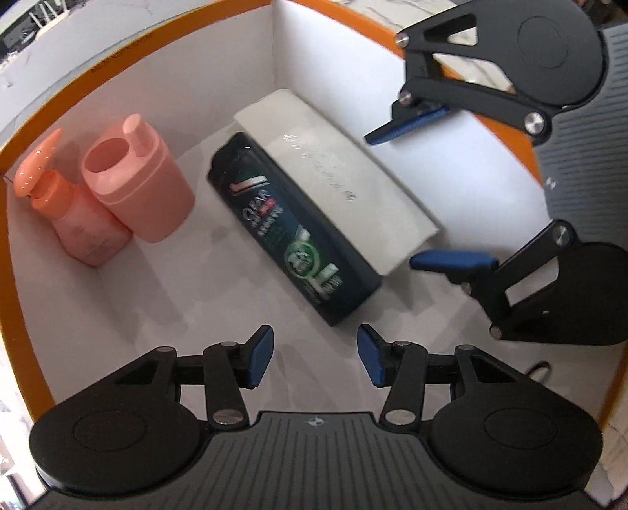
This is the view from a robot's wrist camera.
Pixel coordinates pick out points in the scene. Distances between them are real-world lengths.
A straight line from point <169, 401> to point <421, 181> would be 6.6 inches long.
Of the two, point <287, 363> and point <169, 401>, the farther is point <287, 363>.
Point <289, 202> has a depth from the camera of 6.6 inches.
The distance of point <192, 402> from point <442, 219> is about 7.7 inches.
